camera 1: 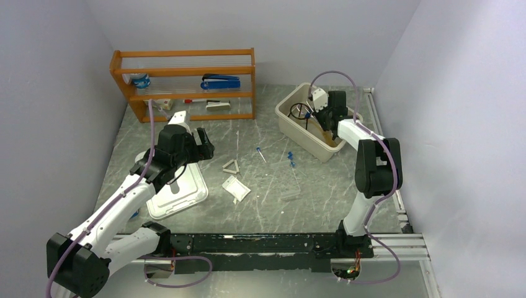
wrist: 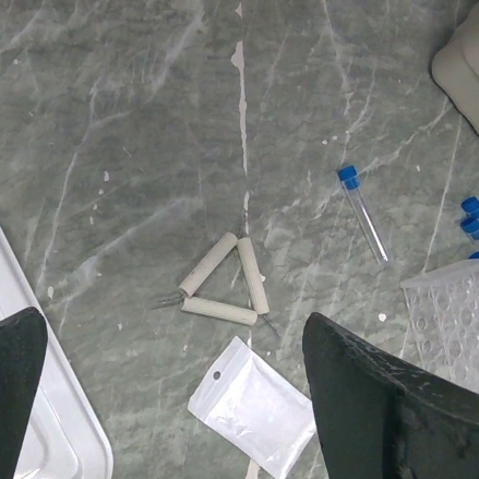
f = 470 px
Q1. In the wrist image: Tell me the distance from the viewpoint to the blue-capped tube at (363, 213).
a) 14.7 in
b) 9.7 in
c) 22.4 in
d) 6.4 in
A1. a

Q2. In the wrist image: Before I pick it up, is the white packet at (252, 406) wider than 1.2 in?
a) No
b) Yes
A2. b

